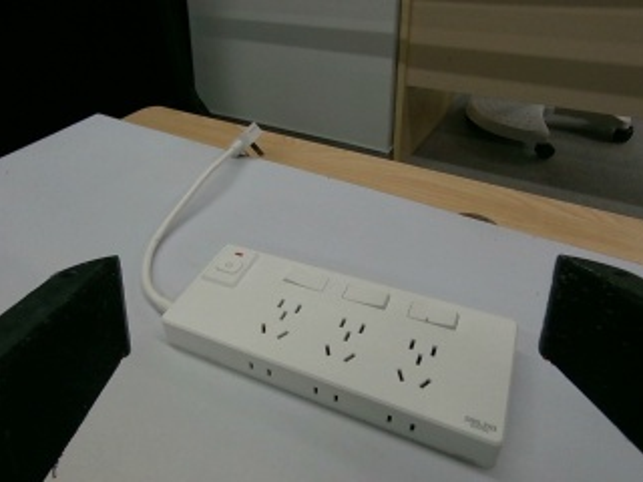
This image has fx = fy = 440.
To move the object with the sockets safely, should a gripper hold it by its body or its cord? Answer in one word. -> Body
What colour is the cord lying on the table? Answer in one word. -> White
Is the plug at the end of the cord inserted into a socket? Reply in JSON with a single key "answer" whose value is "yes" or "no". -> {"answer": "no"}
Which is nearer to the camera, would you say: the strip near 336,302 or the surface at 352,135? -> I'd say the strip near 336,302.
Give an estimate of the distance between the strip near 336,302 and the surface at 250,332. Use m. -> About 0.060 m.
